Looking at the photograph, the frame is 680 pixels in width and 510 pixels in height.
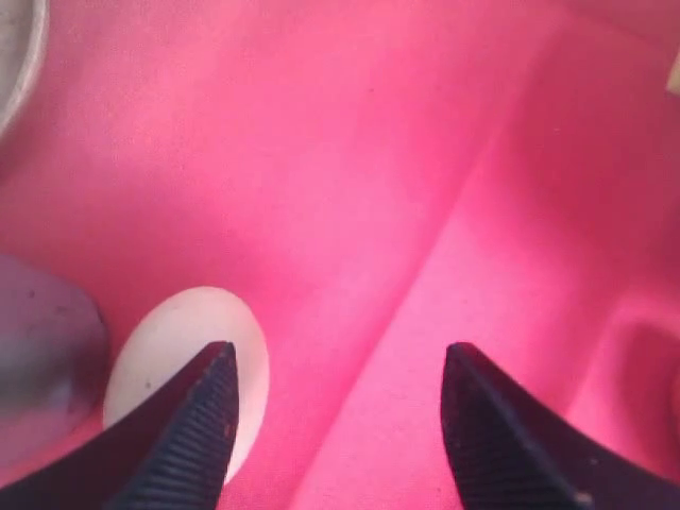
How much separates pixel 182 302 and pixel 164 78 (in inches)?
3.56

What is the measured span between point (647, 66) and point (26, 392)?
0.676 ft

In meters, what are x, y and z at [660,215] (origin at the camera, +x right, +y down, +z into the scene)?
(0.102, -0.006, 0.168)

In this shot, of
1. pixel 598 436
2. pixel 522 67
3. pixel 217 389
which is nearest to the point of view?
pixel 217 389

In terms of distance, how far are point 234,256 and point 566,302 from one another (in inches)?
4.22

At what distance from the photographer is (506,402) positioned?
0.292 feet

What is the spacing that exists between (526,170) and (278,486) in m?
0.127

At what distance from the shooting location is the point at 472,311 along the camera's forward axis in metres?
0.166

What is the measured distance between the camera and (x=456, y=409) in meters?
0.107

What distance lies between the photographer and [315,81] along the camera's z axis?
0.608 feet

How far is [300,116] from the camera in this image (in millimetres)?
183

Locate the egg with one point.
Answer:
(175,367)

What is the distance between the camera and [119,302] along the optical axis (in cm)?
17.3

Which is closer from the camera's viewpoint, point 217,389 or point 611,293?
point 217,389

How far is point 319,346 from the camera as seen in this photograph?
0.547 feet

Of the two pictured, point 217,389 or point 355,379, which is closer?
point 217,389

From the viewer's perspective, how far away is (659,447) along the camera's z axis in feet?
0.507

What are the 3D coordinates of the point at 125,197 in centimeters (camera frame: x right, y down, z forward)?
(-7.3, -1.3, 18.0)
